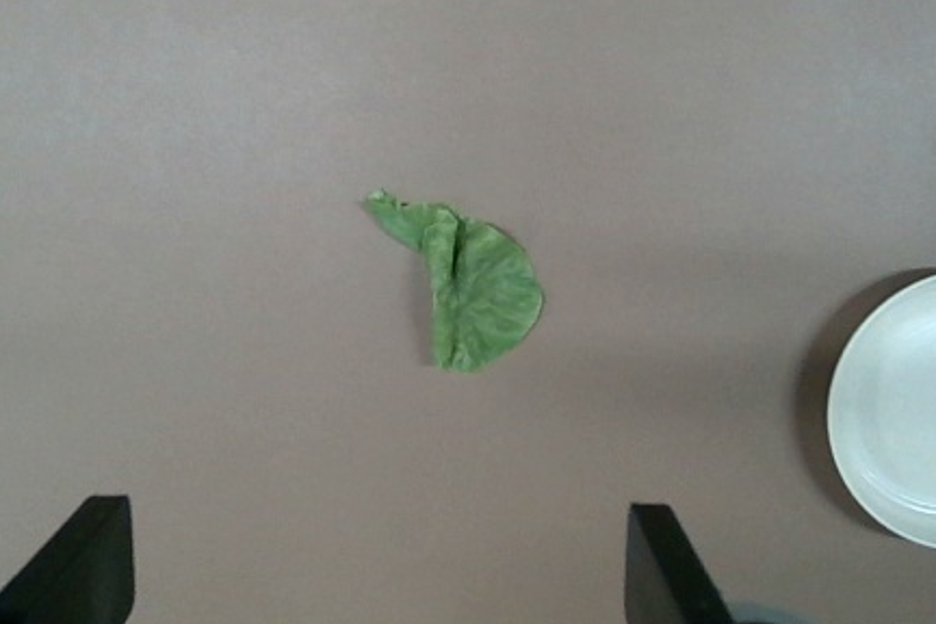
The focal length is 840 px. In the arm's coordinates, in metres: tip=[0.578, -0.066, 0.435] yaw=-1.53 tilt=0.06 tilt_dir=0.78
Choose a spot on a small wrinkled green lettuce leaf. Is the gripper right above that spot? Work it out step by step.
Small wrinkled green lettuce leaf: at (486, 295)
Where the gripper would land: (445, 289)
Error right in the picture ≈ 0.029 m
Error up in the picture ≈ -0.005 m
Picture right, in the arm's axes = (cos(yaw), sin(yaw)) = (cos(-1.53), sin(-1.53)) = (0.041, -0.999)
Picture up, in the arm's axes = (-sin(yaw), cos(yaw)) = (0.999, 0.041)
Move = error right × picture right + error up × picture up = 0.029 × (0.041, -0.999) + (-0.005) × (0.999, 0.041) = (-0.004, -0.029) m
Target = tip + move = (0.578, -0.066) + (-0.004, -0.029) = (0.574, -0.095) m
Distance to move = √((-0.004)² + (-0.029)²) = 0.029 m
Lined up (within 0.02 m)? 0.029 ≥ 0.02, so no
